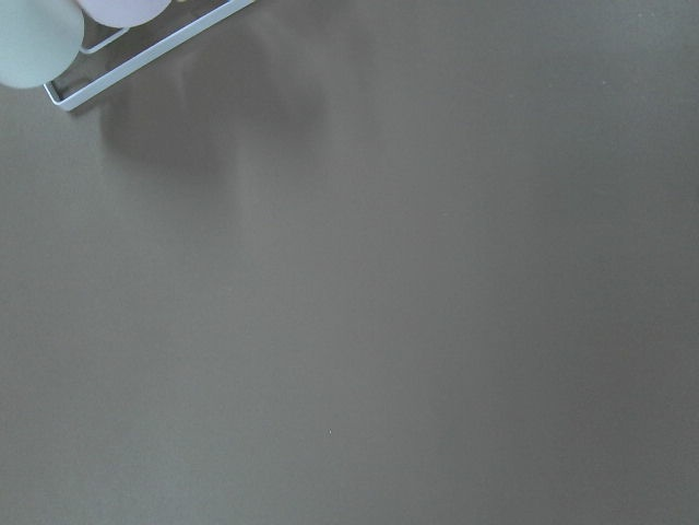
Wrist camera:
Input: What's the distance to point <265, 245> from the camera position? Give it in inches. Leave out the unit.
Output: 16.2
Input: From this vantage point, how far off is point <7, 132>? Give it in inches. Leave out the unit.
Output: 16.7
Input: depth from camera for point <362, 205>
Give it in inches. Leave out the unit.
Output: 16.2
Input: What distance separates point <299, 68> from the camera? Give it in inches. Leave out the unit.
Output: 16.5
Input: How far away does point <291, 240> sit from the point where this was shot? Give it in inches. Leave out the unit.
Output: 16.2
